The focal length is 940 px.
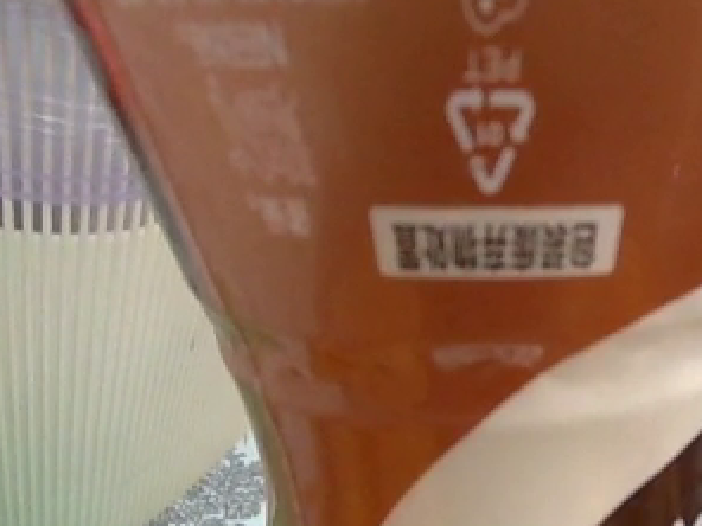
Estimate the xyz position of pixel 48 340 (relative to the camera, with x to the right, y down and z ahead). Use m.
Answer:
(-0.110, 0.029, 0.365)

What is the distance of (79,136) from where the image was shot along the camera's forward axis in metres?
0.314

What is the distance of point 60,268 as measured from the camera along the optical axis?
1.136 ft

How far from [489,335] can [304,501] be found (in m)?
0.020

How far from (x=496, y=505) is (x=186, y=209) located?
0.085 feet

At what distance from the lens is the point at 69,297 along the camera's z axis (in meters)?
0.355

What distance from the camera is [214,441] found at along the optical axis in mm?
497

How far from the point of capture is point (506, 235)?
4.9cm

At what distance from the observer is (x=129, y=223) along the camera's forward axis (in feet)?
1.131

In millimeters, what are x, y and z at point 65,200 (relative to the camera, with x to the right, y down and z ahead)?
(-92, -20, 328)

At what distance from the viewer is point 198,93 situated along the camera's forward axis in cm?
5.3

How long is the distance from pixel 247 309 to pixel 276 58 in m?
0.016

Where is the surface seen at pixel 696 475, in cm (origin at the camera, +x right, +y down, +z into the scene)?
(2.2, 1.4, 5.7)

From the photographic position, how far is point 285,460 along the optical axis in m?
0.063

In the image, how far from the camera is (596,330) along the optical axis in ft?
0.167

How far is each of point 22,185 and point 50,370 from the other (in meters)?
0.086
